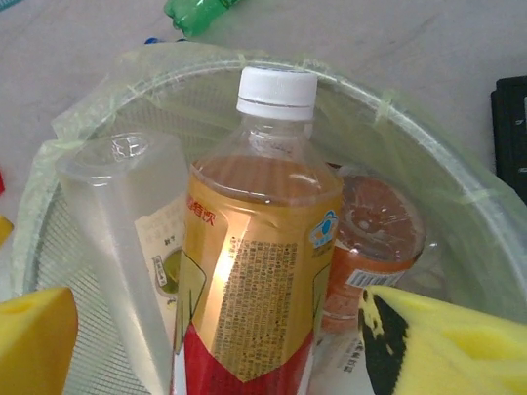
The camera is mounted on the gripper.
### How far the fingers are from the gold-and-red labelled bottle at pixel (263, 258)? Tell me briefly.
Approximately 5.2 centimetres.

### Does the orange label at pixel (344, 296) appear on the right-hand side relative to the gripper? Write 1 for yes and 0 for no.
1

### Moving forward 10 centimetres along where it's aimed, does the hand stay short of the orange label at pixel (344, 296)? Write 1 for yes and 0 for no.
0

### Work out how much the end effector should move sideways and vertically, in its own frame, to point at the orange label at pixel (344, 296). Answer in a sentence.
Move the gripper 6.5 centimetres right and 7.1 centimetres down.

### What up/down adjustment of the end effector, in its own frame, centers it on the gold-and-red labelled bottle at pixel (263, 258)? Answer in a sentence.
The gripper should go 2.2 centimetres down.

